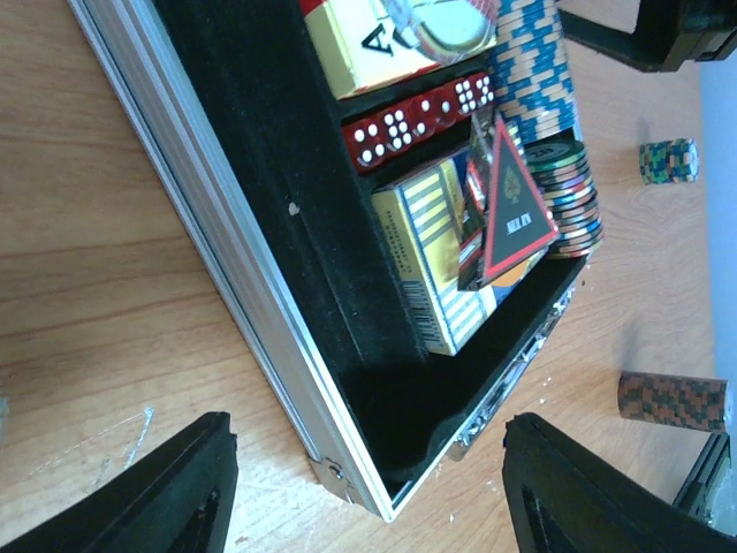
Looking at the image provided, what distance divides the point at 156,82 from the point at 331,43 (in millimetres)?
55

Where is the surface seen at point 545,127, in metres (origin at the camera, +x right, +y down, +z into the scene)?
(0.084, -0.070, 0.208)

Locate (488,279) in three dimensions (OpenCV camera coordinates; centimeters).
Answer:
(4.4, 0.1, 16.0)

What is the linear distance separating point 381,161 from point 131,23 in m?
0.081

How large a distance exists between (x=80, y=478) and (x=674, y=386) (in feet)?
1.274

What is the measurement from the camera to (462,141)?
18.1 centimetres

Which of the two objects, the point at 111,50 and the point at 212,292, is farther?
the point at 212,292

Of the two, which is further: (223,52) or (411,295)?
(411,295)

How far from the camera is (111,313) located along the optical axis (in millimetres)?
115

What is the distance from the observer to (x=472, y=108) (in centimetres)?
19.0

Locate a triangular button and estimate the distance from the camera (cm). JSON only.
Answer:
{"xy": [513, 202], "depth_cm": 17.0}

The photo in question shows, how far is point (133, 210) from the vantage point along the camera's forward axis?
0.393 feet

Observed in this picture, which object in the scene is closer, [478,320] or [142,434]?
[142,434]

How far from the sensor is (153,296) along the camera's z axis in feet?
0.403

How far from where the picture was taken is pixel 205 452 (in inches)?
3.07

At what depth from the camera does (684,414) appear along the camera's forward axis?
0.335m

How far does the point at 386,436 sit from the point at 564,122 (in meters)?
0.162

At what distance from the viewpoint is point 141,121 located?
11.6 centimetres
